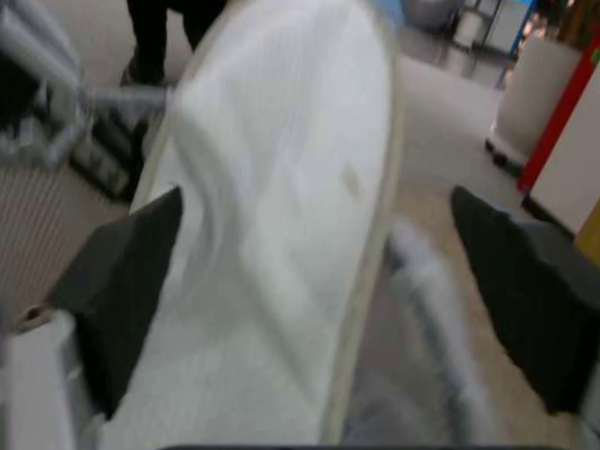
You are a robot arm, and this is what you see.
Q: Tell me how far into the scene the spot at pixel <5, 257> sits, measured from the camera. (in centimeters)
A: 54.6 centimeters
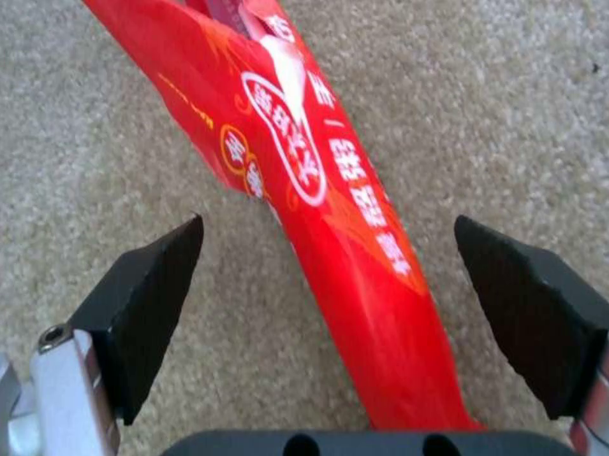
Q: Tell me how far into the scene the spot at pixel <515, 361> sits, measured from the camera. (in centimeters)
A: 9.1 centimeters
